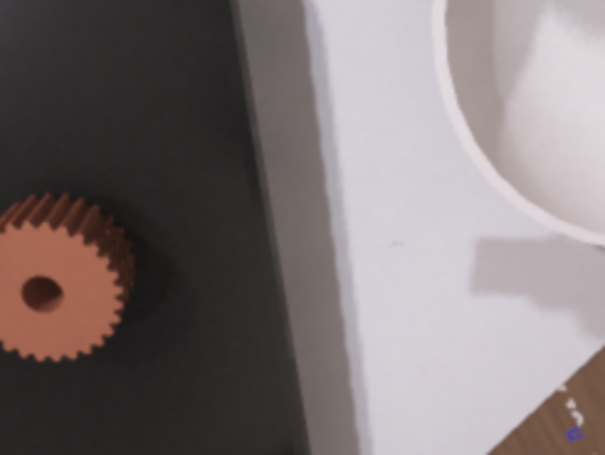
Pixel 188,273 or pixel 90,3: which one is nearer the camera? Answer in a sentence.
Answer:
Pixel 90,3 is closer to the camera.
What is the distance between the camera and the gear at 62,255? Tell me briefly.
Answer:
7.9 inches or so.
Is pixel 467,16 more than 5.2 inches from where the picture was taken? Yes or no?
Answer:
yes
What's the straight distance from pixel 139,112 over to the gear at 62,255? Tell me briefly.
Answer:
1.8 inches
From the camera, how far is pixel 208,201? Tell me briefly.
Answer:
Around 8.6 inches.
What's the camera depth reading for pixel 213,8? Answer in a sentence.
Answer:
It's 7.7 inches away.
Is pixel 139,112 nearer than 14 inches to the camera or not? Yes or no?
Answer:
yes
